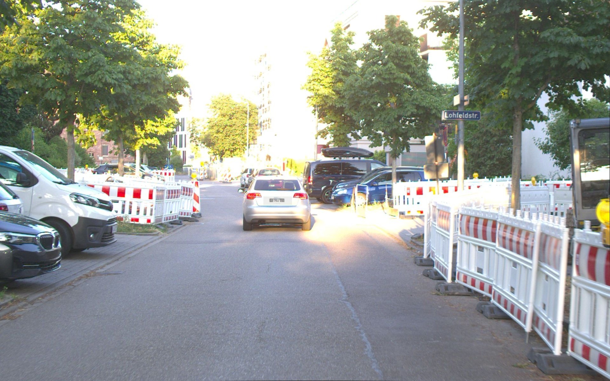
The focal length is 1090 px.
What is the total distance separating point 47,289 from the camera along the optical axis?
13852mm

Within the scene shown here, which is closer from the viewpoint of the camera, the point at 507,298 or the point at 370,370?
the point at 370,370

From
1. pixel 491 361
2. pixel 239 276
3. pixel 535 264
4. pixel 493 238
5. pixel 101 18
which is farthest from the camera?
pixel 101 18

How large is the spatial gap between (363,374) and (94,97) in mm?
19440

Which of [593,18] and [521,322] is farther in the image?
[593,18]

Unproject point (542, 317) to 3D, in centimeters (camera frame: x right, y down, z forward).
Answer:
(219, 119, 998)

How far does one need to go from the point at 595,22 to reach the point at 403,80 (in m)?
16.6

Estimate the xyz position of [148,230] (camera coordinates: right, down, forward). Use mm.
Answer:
(-3674, 1037, 25861)

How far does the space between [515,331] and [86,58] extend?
16.6 m

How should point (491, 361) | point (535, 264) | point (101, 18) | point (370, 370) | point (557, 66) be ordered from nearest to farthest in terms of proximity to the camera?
point (370, 370) → point (491, 361) → point (535, 264) → point (557, 66) → point (101, 18)

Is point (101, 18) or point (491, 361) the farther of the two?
point (101, 18)

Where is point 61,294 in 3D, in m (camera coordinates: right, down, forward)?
(-3.03, 1.34, 13.61)

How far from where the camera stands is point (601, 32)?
22.2m

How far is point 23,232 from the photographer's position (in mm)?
13335

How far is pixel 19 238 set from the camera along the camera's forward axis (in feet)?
43.2

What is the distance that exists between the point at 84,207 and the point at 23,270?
5.19m

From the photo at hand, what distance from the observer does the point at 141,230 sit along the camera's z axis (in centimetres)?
2585

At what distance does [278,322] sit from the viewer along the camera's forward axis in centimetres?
1080

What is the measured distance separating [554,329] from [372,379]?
2.03 metres

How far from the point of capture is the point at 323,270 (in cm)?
1645

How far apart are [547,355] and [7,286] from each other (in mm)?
6594

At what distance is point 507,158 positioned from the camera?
44.7 m

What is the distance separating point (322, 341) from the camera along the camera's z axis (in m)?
9.75
